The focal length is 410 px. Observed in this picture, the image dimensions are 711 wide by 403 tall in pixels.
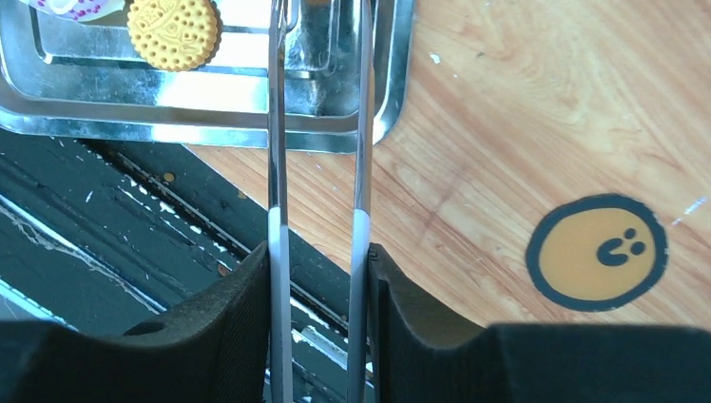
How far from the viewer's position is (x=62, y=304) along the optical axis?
0.896 feet

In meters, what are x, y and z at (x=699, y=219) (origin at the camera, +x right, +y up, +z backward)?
(0.220, -0.011, -0.268)

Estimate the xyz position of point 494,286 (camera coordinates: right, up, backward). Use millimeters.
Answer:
(94, -57, -279)

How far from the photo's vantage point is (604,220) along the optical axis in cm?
26.6

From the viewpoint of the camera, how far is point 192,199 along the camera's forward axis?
0.915 feet

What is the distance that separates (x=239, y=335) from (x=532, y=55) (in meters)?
0.23

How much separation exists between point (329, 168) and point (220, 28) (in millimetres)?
103

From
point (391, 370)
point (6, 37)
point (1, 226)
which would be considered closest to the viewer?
point (391, 370)

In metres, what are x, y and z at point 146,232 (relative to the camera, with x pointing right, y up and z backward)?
(-0.138, -0.020, -0.264)

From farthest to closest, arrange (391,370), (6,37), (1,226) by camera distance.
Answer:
(1,226) > (6,37) > (391,370)

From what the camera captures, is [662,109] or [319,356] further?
[319,356]

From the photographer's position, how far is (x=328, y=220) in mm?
264

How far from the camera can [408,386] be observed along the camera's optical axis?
0.06 m

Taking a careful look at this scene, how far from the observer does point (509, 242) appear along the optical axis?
0.887ft

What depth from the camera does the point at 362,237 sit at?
5.40 inches

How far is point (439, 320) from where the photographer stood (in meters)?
0.08

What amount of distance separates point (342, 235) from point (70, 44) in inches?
7.81

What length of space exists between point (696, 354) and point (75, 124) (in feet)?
0.94

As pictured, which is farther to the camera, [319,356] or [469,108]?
[319,356]

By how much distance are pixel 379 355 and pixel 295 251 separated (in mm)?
182

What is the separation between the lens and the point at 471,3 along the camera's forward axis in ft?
0.76

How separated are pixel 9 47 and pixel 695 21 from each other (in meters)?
0.40

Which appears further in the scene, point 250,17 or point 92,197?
point 92,197
